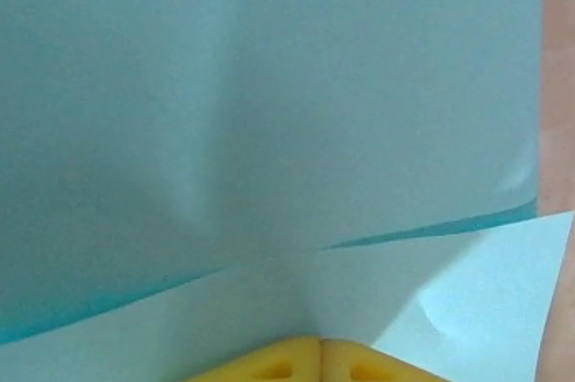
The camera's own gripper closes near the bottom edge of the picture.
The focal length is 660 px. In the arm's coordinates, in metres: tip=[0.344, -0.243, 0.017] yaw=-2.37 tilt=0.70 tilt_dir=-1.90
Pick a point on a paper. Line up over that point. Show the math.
Paper: pixel (178, 14)
Spot straight below the gripper: (311, 366)
Offset right in the picture ≈ -0.020 m
Offset up in the picture ≈ 0.050 m
Picture right, in the arm's axes = (cos(yaw), sin(yaw)) = (cos(-2.37), sin(-2.37)) = (-0.717, -0.697)
Picture up, in the arm's axes = (-sin(yaw), cos(yaw)) = (0.697, -0.717)
Move = offset right · picture right + offset up · picture up = -0.020 · (-0.717, -0.697) + 0.050 · (0.697, -0.717) = (0.049, -0.022) m
Target = tip + move = (0.344, -0.243) + (0.049, -0.022) = (0.393, -0.265) m
Distance to move = √(0.049² + (-0.022)²) = 0.054 m
Already lined up (within 0.02 m)? 0.054 ≥ 0.02, so no
